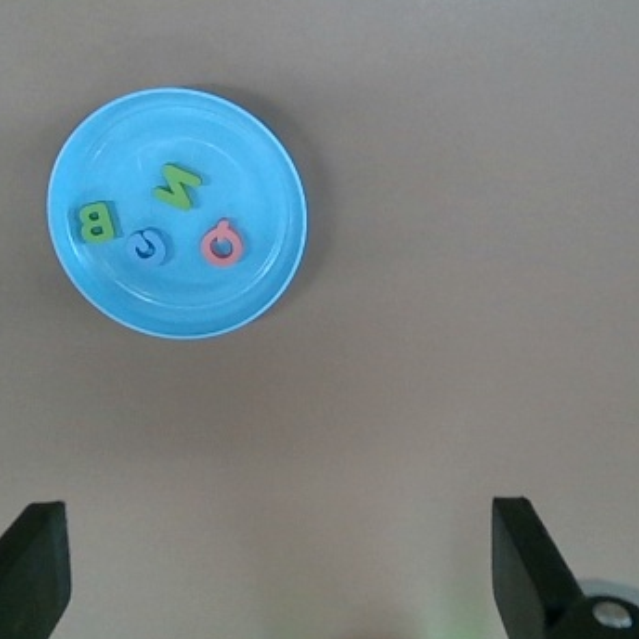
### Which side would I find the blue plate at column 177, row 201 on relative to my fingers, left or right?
left

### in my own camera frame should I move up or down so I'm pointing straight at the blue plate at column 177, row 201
up

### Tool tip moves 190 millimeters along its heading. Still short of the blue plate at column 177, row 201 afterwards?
Yep

